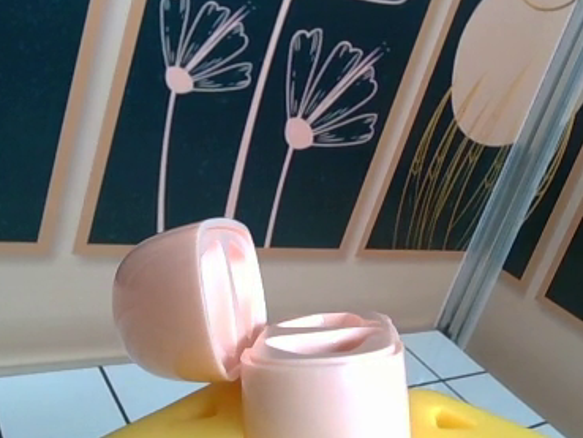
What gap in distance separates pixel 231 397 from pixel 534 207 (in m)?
0.867

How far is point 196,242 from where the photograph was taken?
0.076 m

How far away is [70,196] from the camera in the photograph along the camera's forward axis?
1.803 feet

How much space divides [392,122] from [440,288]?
31.5 centimetres

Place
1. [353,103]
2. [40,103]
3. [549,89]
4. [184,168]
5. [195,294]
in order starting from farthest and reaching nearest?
[549,89], [353,103], [184,168], [40,103], [195,294]

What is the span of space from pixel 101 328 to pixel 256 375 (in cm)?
59.2

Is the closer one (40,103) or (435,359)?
(40,103)

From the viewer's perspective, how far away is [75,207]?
0.556m

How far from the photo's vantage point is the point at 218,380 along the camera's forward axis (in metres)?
0.079

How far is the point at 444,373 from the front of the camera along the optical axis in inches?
31.34

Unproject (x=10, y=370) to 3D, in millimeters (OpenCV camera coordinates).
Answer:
(-248, 134, 569)

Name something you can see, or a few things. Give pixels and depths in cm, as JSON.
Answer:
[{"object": "open charging case", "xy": [324, 416], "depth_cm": 6.8}]

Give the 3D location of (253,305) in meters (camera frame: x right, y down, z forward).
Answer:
(-0.005, 0.012, 0.087)

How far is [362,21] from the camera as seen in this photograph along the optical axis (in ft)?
2.062

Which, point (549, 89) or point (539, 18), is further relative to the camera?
point (549, 89)

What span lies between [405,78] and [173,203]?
29.5 cm

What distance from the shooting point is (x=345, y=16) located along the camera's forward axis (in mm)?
614

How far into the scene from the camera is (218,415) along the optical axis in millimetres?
79
